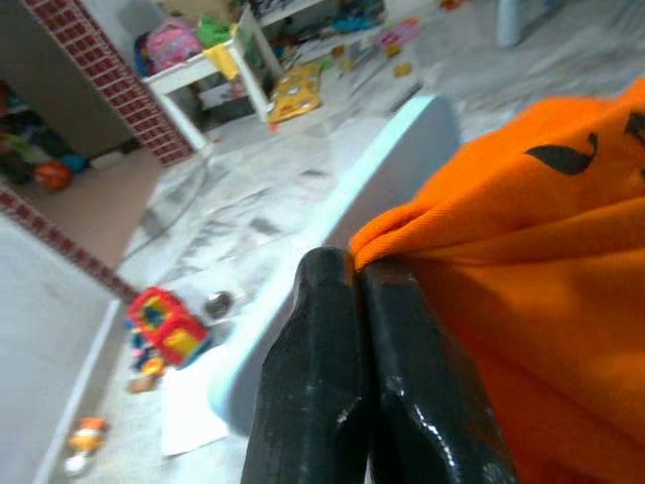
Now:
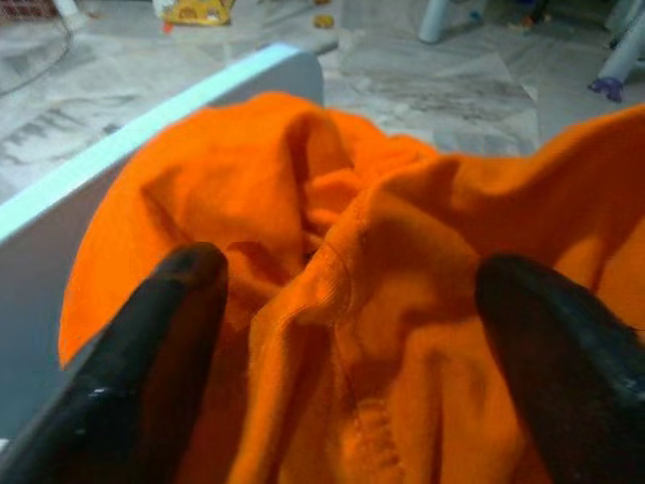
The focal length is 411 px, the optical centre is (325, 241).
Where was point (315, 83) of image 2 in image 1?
[444, 119]
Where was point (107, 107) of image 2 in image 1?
[246, 206]
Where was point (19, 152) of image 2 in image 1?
[196, 262]
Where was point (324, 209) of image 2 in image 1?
hidden
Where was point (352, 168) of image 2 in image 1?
hidden
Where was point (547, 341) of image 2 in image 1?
on the gripper
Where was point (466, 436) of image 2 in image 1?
out of view
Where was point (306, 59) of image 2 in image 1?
[432, 103]
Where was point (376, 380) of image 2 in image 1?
out of view
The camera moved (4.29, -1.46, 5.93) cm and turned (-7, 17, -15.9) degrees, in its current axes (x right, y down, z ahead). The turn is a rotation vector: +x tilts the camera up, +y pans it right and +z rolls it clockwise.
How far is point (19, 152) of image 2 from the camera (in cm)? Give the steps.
Match in image 1: (196, 262)
Lens distortion: small
Without the rotation = (196, 262) rotated by (7, -17, 15.9) degrees = (50, 150)
Disparity in x = 50 - 19 = 31 px
Pixels from centre = 50 - 325 = -275 px
Depth = (focal length * move right - pixels from centre * move ahead) / disparity = (411 * 4.29 - (-275) * 5.93) / 31 = (1763.19 - (-1630.75)) / 31 = 3393.94 / 31 = 109.5 cm
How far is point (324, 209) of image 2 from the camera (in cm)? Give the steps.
Match in image 1: hidden, so can't triangulate
Estimated depth ~ 11.3 cm
